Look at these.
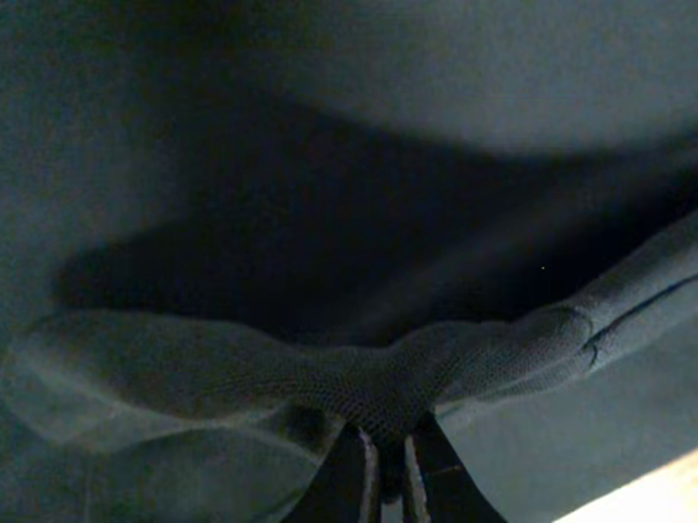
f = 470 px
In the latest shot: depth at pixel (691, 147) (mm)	181
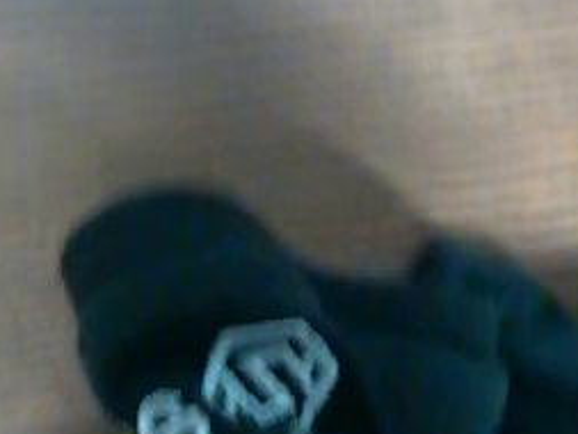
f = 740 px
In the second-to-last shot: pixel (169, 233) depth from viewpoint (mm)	183
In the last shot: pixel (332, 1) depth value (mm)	217
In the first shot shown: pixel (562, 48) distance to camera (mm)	177
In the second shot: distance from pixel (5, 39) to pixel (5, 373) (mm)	91
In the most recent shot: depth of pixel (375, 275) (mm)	196
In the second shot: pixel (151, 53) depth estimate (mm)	214
